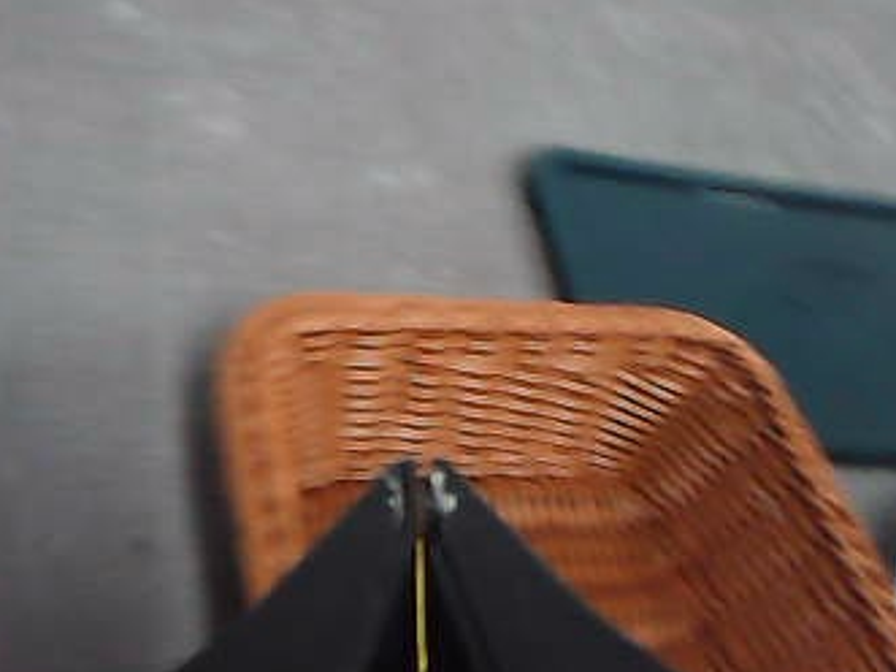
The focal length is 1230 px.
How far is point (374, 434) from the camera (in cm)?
39.4
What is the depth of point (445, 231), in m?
0.507
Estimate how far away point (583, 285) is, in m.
0.506
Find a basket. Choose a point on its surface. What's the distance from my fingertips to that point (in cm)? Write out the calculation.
Where the fingertips would meet: pixel (420, 502), depth ≈ 13.3 cm
Basket: pixel (632, 434), depth ≈ 43.2 cm
Forward = object depth - fingertip depth = 43.2 - 13.3 = 29.9 cm
Right of the fingertips ≈ 7.4 cm
Down from the fingertips ≈ 3.7 cm
Straight-line distance = √(forward² + right² + down²) = √(29.9² + 7.4² + 3.7²) = 31.0 cm
